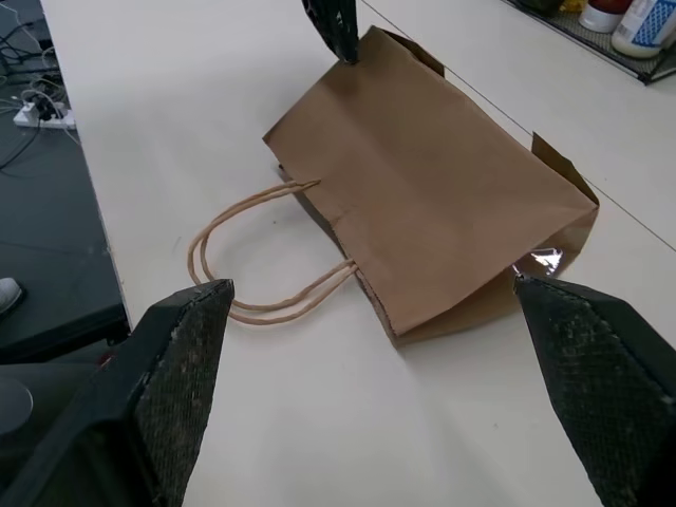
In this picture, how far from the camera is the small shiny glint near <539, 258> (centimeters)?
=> ~22.3 cm
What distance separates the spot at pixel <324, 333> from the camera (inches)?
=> ~10.2 in
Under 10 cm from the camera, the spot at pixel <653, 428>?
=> Yes
